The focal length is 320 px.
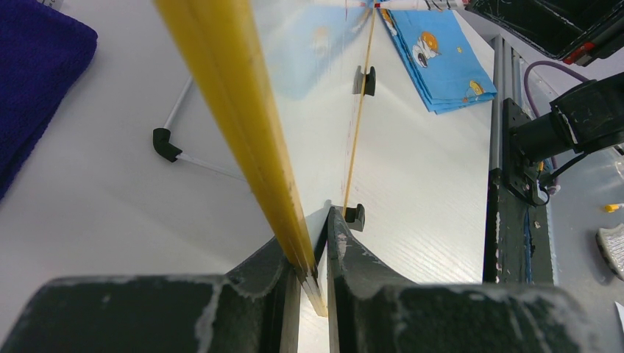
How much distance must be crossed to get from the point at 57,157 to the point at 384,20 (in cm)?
41.2

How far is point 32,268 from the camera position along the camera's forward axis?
16.5 cm

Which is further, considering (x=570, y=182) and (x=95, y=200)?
(x=570, y=182)

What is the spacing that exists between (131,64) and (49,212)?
0.118 m

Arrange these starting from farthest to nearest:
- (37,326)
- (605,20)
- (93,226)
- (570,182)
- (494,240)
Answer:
(570,182)
(494,240)
(605,20)
(93,226)
(37,326)

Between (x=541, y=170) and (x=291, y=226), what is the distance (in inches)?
22.35

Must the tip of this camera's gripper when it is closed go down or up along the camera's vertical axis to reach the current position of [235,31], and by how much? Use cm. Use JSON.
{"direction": "up", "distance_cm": 3.7}

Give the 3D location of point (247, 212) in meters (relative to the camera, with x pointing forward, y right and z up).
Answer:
(0.238, -0.052, -0.027)

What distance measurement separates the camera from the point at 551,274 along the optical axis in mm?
422

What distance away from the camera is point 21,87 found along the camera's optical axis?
18.4 cm

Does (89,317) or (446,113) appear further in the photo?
(446,113)

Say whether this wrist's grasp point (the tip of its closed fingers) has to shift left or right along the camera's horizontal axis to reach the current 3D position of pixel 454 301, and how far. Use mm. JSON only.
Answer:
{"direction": "right", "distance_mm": 16}

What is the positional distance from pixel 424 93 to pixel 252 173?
0.410m

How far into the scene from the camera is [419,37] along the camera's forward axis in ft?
1.504

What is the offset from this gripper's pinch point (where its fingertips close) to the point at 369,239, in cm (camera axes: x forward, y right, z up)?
(13.9, 4.9, -3.8)

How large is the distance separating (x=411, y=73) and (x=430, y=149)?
0.365 ft

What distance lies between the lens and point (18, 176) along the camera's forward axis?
0.176 metres

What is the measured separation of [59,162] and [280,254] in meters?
0.175

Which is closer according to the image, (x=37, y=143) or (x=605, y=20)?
(x=37, y=143)

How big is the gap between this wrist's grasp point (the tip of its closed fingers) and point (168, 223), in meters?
0.112

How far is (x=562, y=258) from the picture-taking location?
1.513ft

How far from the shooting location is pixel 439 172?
0.382 meters

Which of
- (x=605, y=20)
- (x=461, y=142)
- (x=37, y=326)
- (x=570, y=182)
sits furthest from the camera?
(x=570, y=182)

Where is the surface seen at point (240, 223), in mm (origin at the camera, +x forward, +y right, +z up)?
(232, -56, -34)

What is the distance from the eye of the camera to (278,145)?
56 mm

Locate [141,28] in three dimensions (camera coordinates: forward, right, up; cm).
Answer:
(24.7, -13.8, 11.7)

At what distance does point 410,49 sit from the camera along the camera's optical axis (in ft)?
1.427
